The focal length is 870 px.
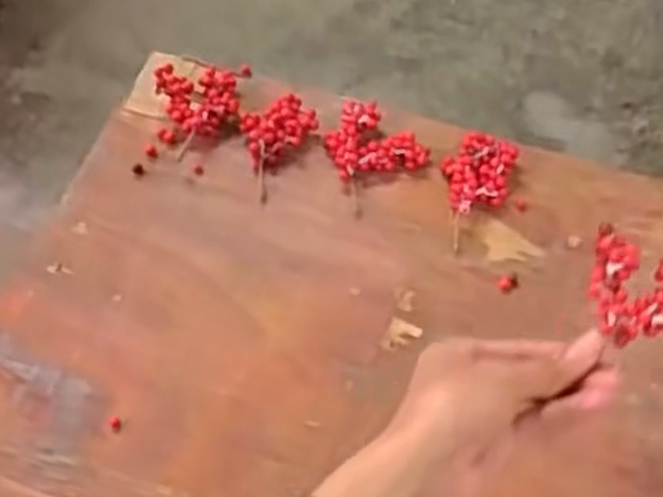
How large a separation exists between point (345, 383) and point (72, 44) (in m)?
0.97

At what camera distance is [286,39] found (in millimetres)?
1357

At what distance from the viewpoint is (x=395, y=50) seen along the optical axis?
1327 mm

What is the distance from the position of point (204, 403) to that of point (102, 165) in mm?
205

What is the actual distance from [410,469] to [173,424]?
0.703 ft

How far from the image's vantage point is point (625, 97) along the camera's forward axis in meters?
1.26

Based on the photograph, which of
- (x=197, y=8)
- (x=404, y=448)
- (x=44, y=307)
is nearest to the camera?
(x=404, y=448)

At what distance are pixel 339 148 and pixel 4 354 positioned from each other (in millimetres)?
265

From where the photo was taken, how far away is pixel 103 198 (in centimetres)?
63.0

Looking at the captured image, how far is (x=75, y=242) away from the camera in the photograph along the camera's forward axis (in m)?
0.61

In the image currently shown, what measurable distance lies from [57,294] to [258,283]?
0.451 ft

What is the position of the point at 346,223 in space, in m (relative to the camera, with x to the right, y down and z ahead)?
(0.011, -0.017, 0.607)

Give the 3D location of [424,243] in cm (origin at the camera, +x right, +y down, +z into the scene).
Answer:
(6.4, -0.3, 59.9)

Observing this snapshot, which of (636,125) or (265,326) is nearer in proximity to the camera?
(265,326)

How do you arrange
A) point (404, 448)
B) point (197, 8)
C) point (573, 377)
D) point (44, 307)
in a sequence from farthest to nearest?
point (197, 8)
point (44, 307)
point (573, 377)
point (404, 448)

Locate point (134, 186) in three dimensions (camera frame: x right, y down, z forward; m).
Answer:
(-0.142, -0.045, 0.635)

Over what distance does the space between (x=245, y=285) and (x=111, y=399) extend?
0.369ft

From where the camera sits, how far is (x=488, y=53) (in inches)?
51.39

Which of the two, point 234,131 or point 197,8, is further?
point 197,8

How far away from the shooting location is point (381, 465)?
37.7 centimetres

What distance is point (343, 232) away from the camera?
0.60 meters

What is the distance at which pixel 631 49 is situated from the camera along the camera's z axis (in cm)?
130.2

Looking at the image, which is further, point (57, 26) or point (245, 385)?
point (57, 26)
